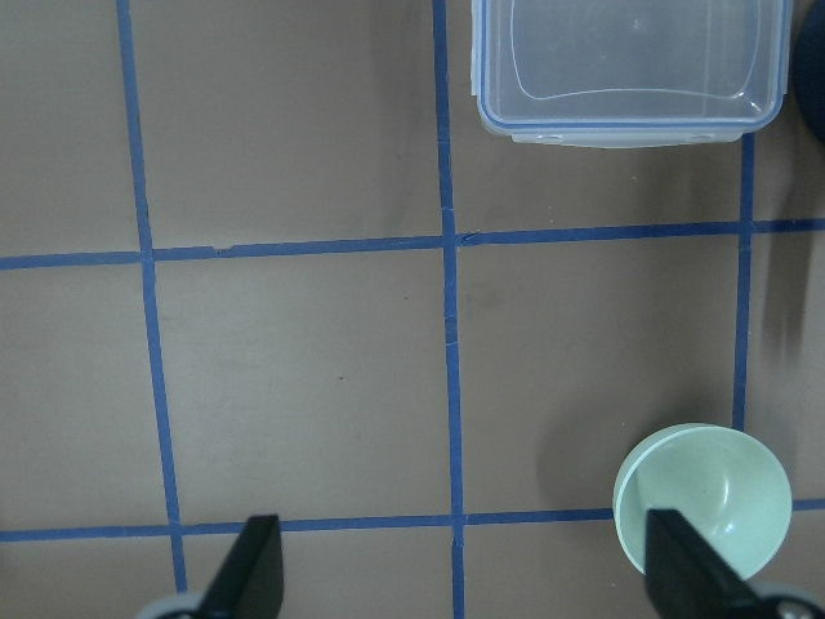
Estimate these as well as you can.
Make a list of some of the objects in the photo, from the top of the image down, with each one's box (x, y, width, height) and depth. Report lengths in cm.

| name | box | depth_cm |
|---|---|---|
| clear plastic container | [472, 0, 319, 147] | 38.5 |
| light green cup | [614, 423, 179, 156] | 49.3 |

